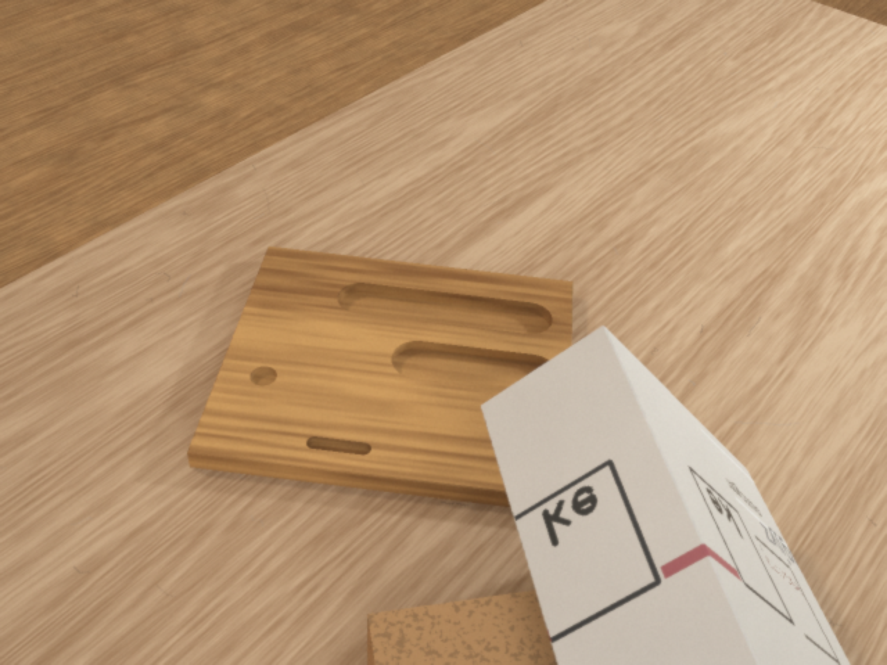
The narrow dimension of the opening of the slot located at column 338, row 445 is 0.7cm.
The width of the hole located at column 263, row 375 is 1.2cm.
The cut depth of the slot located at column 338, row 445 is 0.6cm.
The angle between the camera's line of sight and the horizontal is 43 deg.
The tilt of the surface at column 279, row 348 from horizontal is 0 deg.
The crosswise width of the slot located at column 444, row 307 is 2.2cm.
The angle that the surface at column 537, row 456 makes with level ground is 41 deg.
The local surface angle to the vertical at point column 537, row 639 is 90 deg.
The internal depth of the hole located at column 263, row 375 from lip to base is 0.4cm.
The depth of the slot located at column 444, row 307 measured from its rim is 0.7cm.
